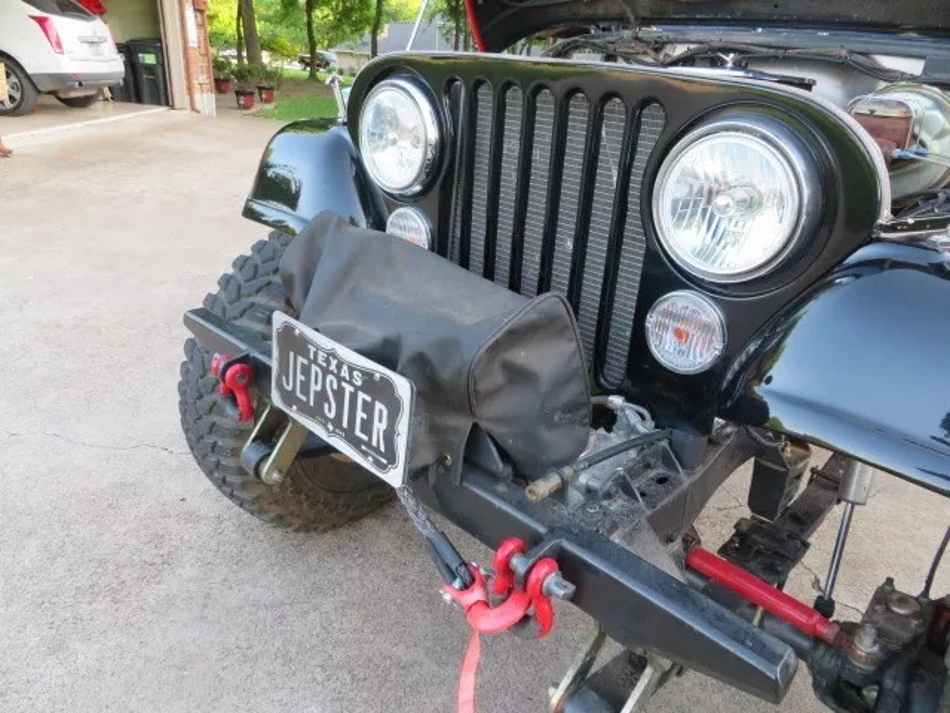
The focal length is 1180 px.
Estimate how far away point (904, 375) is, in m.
1.58
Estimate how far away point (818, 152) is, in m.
1.64
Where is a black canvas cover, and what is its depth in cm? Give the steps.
Pixel: (447, 343)
Endpoints: (293, 242), (587, 438)
Size in pixels = √((587 − 293)² + (438 − 242)²) = 353 px
Actual size ≈ 52.0 cm
Depth = focal length × actual size ÷ size in pixels = 1180 × 52.0 ÷ 353 = 173.8 cm
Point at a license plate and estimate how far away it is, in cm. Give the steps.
Pixel: (343, 398)
Endpoints: (273, 331), (407, 459)
Size in pixels = √((407 − 273)² + (459 − 331)²) = 185 px
Actual size ≈ 27.8 cm
Depth = focal length × actual size ÷ size in pixels = 1180 × 27.8 ÷ 185 = 177.3 cm
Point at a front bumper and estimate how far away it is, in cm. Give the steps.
Pixel: (581, 559)
Endpoints: (184, 318), (785, 688)
Size in pixels = √((785 − 184)² + (688 − 318)²) = 706 px
Actual size ≈ 95.7 cm
Depth = focal length × actual size ÷ size in pixels = 1180 × 95.7 ÷ 706 = 160.0 cm
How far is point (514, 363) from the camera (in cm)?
168.3
